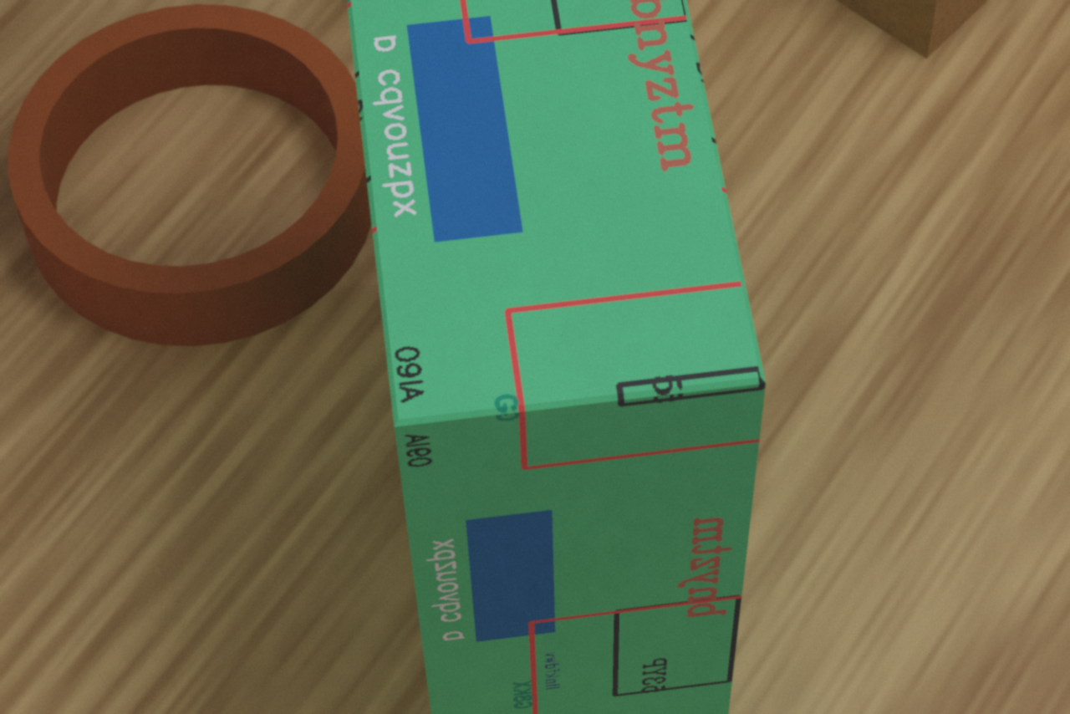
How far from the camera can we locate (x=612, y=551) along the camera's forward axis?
1.458ft

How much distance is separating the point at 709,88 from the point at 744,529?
0.253m

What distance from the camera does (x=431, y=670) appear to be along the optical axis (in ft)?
1.561

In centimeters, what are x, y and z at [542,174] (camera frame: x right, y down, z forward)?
(0.1, -3.1, 42.5)

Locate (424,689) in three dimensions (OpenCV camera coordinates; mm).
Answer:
(-26, 77, 581)

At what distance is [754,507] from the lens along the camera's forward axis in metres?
0.605

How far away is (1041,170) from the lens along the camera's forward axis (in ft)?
2.157

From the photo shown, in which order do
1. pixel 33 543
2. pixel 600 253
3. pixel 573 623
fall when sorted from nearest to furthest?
pixel 600 253 → pixel 573 623 → pixel 33 543

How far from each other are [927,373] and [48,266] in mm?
222

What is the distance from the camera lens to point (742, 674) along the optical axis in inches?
22.89

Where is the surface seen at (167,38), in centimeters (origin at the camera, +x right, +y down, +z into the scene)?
(-9.7, -8.4, 66.0)

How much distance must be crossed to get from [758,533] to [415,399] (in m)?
0.216

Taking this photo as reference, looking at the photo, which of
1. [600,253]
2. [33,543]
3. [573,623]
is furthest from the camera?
[33,543]

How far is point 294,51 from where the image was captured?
653 millimetres

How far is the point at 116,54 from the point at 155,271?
7.2cm

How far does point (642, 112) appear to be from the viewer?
16.98 inches

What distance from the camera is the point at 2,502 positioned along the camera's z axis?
0.610m

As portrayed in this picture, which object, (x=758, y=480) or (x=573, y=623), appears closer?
(x=573, y=623)

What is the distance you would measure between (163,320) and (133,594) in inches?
2.80

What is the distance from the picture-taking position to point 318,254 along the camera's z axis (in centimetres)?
62.5

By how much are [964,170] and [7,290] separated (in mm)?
251

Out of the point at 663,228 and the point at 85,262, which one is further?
the point at 85,262
